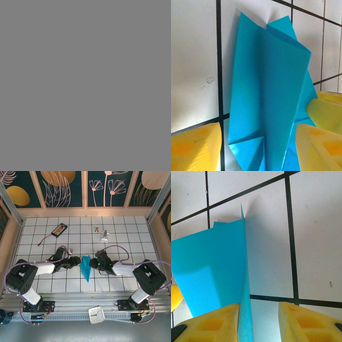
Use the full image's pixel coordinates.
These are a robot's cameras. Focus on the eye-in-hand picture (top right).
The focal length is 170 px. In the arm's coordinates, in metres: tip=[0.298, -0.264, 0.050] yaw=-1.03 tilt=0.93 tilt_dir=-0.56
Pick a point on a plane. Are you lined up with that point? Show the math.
Plane: at (264, 87)
Spot straight below the gripper: (214, 115)
Gap right in the picture ≈ 0.039 m
Gap up in the picture ≈ 0.017 m
Picture right, in the arm's axes = (cos(yaw), sin(yaw)) = (cos(-1.03), sin(-1.03)) = (0.515, -0.857)
Picture up, in the arm's axes = (-sin(yaw), cos(yaw)) = (0.857, 0.515)
Move = gap right × picture right + gap up × picture up = 0.039 × (0.515, -0.857) + 0.017 × (0.857, 0.515) = (0.035, -0.025) m
Target = tip + move = (0.298, -0.264) + (0.035, -0.025) = (0.333, -0.289) m
Length of the move = √(0.035² + (-0.025)²) = 0.043 m
Lined up (within 0.02 m)? 0.043 ≥ 0.02, so no
